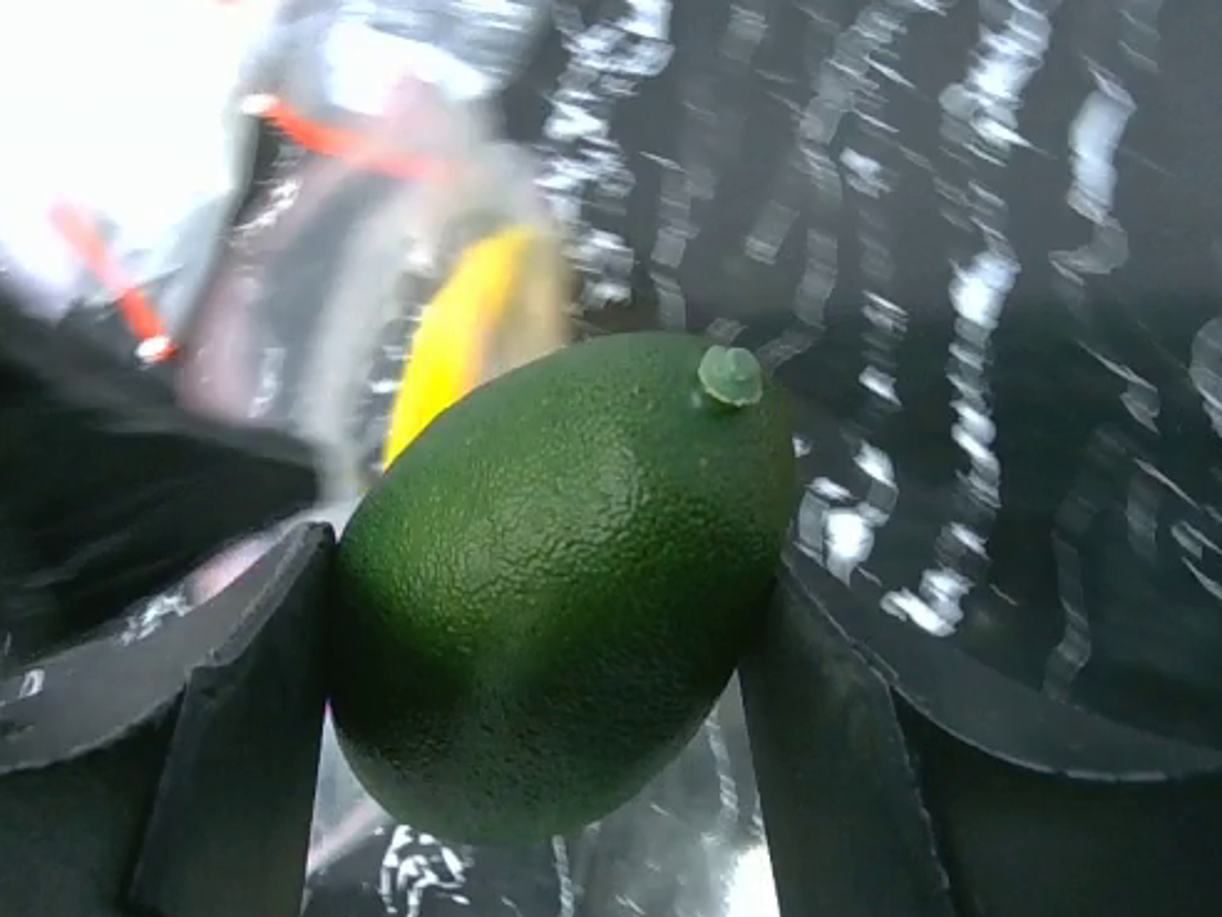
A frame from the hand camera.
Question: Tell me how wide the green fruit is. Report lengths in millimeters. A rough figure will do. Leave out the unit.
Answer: 52

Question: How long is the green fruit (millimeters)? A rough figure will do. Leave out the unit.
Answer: 78

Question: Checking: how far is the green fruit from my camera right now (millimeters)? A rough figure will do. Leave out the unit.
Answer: 112

